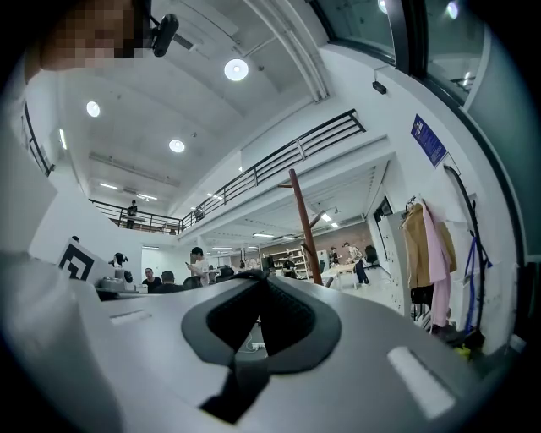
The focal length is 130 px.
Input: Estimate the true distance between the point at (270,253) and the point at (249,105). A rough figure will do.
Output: About 582 cm.
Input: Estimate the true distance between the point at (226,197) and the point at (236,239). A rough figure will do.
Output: About 187 cm.
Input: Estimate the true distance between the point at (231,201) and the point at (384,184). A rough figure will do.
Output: About 375 cm.
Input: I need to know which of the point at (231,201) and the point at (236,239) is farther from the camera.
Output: The point at (236,239).
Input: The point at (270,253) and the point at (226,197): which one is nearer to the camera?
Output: The point at (226,197).
